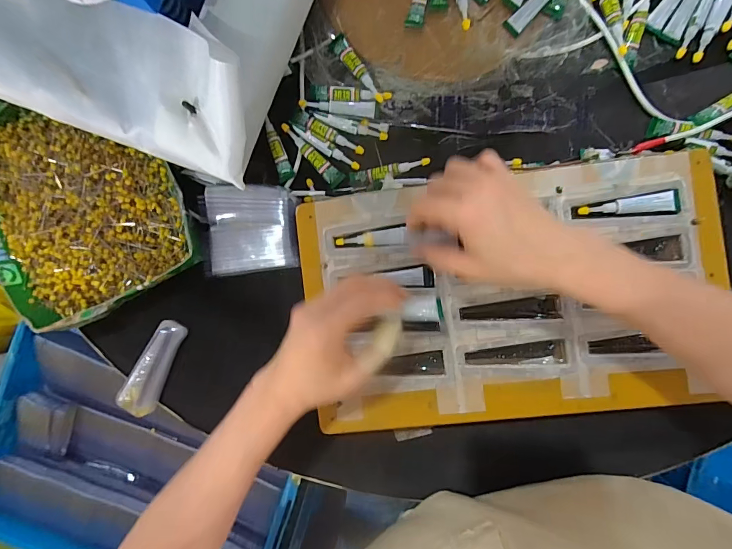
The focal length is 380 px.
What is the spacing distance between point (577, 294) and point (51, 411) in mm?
776

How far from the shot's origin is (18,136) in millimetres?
437

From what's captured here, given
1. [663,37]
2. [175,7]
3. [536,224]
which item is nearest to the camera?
[536,224]

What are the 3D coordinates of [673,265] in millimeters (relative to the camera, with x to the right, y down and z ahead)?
(284, -9, 353)

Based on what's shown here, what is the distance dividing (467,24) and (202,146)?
0.29 metres

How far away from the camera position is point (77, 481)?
660mm

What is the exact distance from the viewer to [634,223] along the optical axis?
352 mm

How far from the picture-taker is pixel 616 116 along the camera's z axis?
39.4 cm

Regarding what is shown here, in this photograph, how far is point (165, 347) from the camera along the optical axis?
41.6 cm

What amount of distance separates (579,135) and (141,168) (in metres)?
0.47

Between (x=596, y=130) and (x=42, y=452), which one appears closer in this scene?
(x=596, y=130)

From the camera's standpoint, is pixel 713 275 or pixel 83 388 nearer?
pixel 713 275

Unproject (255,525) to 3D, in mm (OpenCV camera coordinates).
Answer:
(-197, 449, 683)

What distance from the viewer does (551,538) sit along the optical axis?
236 mm

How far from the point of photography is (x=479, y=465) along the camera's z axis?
38.4 centimetres

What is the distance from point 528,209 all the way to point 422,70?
22.7 cm

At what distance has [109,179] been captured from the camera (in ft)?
1.37

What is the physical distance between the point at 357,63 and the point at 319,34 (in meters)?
0.06

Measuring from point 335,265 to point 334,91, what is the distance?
0.612 ft

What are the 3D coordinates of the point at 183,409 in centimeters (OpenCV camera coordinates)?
(-20.8, 15.4, 43.5)

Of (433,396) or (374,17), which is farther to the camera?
(374,17)

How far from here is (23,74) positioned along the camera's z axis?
364mm

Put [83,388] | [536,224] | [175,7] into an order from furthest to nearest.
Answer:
[83,388], [175,7], [536,224]
